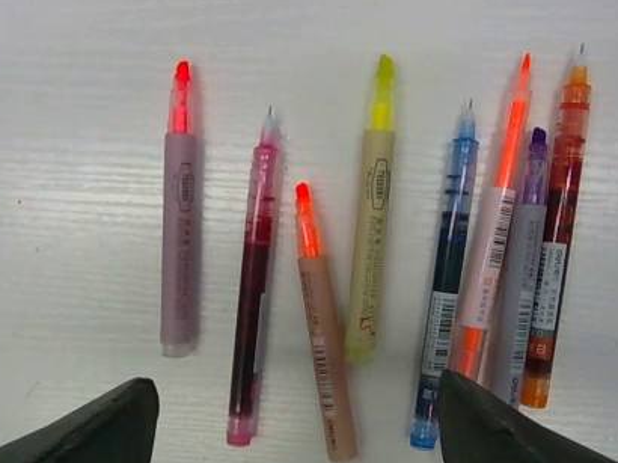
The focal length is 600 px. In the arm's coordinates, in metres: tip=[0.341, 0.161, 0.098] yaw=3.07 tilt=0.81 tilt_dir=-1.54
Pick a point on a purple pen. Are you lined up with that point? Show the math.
Purple pen: at (181, 172)
Spot straight below the gripper: (323, 351)
Offset right in the image ≈ -0.049 m
Offset up in the image ≈ 0.065 m
Image right, in the arm's axes = (cos(yaw), sin(yaw)) = (cos(3.07), sin(3.07)) = (-0.997, 0.072)
Image up, in the arm's axes = (-sin(yaw), cos(yaw)) = (-0.072, -0.997)
Move = offset right × image right + offset up × image up = -0.049 × (-0.997, 0.072) + 0.065 × (-0.072, -0.997) = (0.044, -0.068) m
New position = tip + move = (0.341, 0.161) + (0.044, -0.068) = (0.385, 0.093) m
Length of the move = √(0.044² + (-0.068)²) = 0.081 m
Lined up (within 0.02 m)? 0.081 ≥ 0.02, so no
